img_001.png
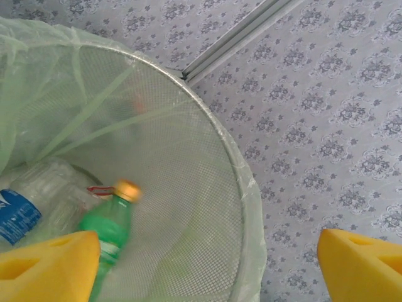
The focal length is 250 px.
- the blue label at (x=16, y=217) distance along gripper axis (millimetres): 167
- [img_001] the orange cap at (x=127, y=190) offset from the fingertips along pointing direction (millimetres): 256
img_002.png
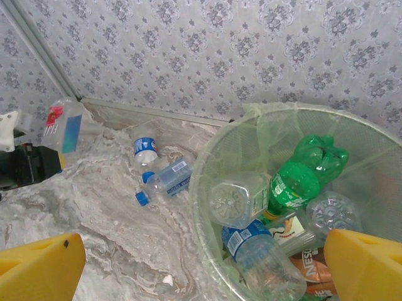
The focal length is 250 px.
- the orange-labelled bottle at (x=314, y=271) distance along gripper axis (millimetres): 138
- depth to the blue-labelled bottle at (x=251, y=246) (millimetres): 318
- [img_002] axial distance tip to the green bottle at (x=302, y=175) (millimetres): 195
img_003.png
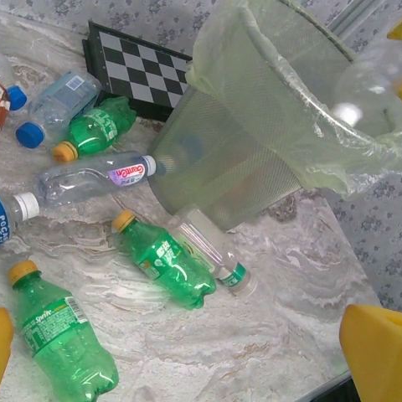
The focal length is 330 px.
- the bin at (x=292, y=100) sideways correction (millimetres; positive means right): 117
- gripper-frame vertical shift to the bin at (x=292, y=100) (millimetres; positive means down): -22
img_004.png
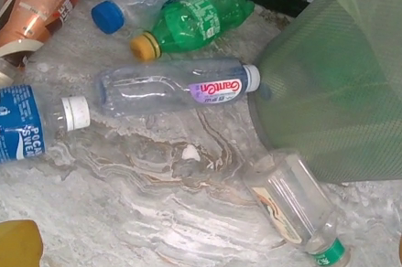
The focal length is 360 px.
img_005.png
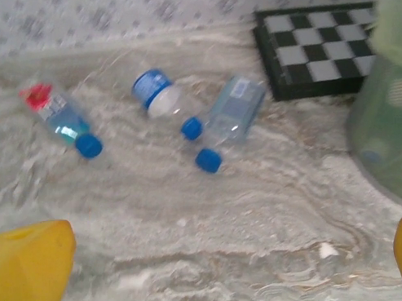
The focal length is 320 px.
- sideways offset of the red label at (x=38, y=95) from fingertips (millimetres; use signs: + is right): -266
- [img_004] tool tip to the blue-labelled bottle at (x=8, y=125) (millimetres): 250
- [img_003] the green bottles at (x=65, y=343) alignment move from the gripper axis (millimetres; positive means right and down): [-102, 183]
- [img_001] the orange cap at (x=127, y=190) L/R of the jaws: left
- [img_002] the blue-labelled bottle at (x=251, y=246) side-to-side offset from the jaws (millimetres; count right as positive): 64
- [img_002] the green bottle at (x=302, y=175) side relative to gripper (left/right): right
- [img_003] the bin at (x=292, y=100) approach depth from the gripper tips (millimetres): 267
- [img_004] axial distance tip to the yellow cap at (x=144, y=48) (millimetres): 291
